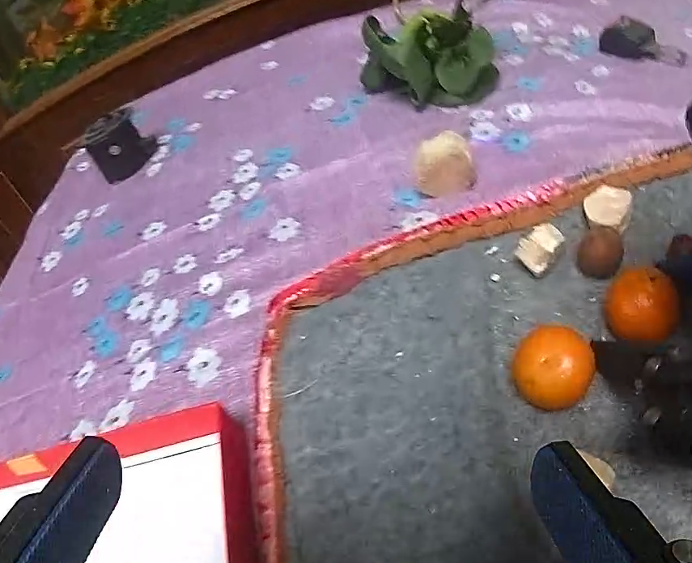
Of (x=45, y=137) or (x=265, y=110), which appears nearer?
(x=265, y=110)

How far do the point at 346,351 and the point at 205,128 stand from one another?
0.368 meters

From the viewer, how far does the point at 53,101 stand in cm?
114.4

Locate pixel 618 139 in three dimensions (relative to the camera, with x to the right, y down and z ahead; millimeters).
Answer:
(189, -100, 300)

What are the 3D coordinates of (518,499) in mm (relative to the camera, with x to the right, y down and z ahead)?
(67, 82, 170)

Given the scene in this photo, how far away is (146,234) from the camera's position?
0.393 meters

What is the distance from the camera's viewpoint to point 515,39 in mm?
457

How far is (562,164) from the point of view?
29.8 centimetres

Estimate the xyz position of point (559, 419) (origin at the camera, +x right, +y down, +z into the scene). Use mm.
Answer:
(89, 56, 188)

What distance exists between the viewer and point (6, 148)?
1.186 meters

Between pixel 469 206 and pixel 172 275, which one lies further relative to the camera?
pixel 172 275

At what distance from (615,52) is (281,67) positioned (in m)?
0.383

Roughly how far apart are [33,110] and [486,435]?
4.742 ft

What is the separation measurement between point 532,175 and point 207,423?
0.240 m

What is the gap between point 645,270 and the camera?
19.1 cm

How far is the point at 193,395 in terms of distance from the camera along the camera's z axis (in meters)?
0.261

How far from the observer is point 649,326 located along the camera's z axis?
0.181m

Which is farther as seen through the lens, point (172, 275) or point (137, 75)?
point (137, 75)

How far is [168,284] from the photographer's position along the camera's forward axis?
1.095ft

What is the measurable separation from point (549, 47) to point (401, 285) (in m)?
0.342

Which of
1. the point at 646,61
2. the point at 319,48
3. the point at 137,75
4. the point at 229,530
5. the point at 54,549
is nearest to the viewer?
the point at 54,549

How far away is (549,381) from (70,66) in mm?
1425

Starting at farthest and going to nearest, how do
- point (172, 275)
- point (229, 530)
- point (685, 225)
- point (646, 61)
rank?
point (646, 61)
point (172, 275)
point (685, 225)
point (229, 530)
